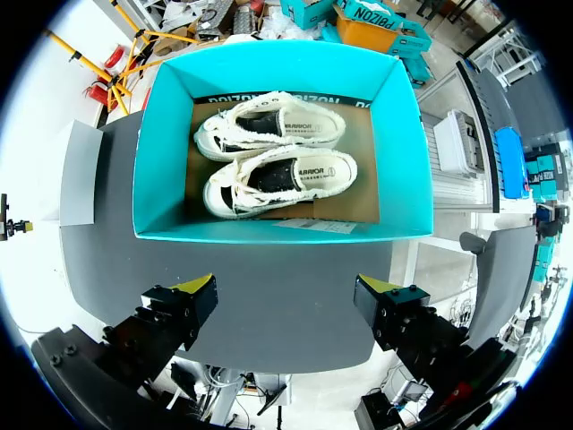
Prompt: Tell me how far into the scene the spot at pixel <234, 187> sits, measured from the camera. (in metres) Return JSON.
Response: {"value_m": 0.272}

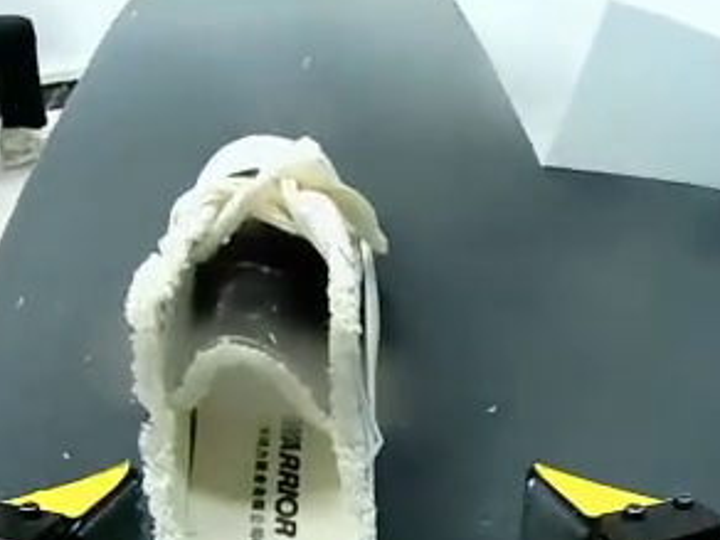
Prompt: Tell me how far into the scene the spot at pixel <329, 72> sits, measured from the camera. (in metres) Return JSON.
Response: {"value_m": 0.421}

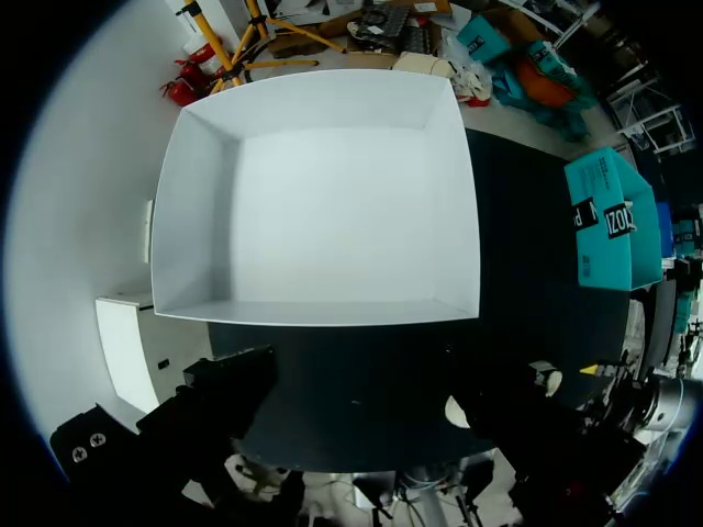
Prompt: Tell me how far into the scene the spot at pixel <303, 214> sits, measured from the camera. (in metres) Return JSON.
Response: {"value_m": 0.342}

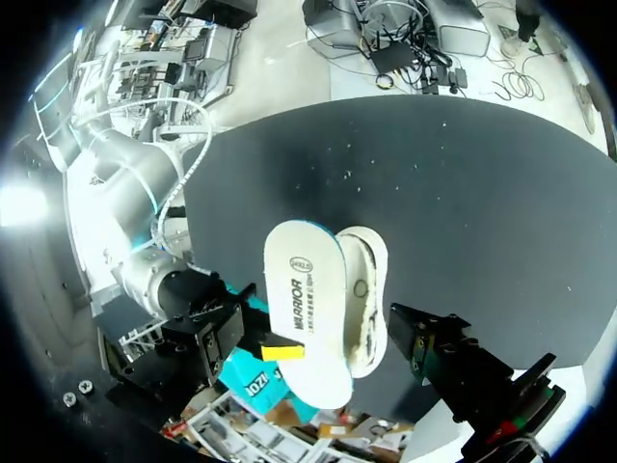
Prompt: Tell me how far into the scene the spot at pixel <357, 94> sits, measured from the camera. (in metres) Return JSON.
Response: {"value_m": 0.755}

